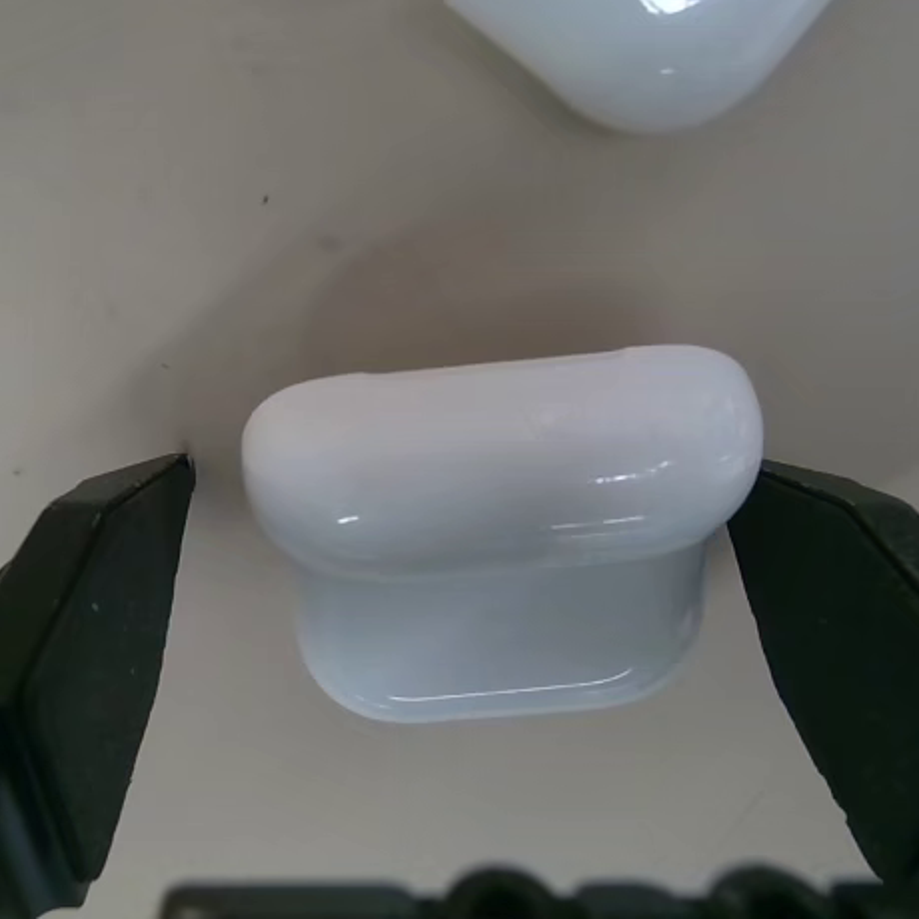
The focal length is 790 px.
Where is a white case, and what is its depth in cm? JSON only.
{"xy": [502, 520], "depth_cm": 7.4}
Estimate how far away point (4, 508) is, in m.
0.100
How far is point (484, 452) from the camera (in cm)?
7.3
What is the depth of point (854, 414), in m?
0.090
